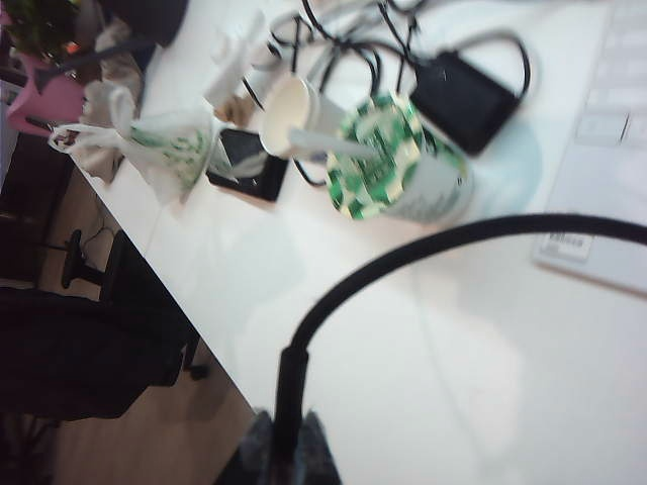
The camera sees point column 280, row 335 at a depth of 52.2 centimetres.
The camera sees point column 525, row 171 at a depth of 34.0 centimetres.
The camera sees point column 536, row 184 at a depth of 33.2 centimetres.
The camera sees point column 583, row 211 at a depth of 29.7 centimetres.
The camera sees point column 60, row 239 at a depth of 414.4 centimetres.
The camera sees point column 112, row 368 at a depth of 136.5 centimetres.
